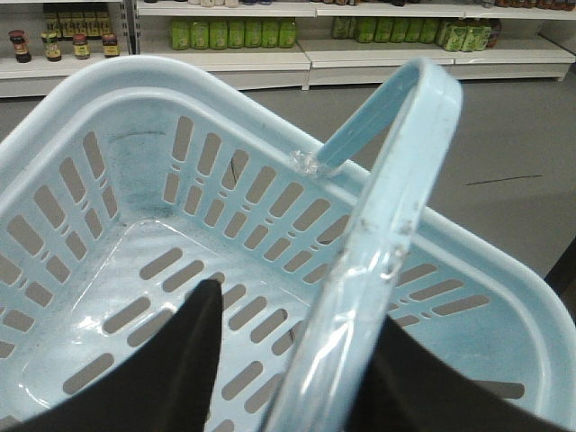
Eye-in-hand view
Estimate the distance between the camera and the spot at pixel x=350, y=88. Measure in centimeters. Number only. Answer: 254.8
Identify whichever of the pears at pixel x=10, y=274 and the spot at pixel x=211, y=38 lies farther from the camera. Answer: not in view
Is the spot at pixel x=461, y=38 further away from the camera than the basket at pixel x=181, y=76? Answer: yes
Now find how far the spot at pixel x=131, y=210 is from the spot at pixel x=271, y=363. Measure in centimeters. Number only. Answer: 15.2
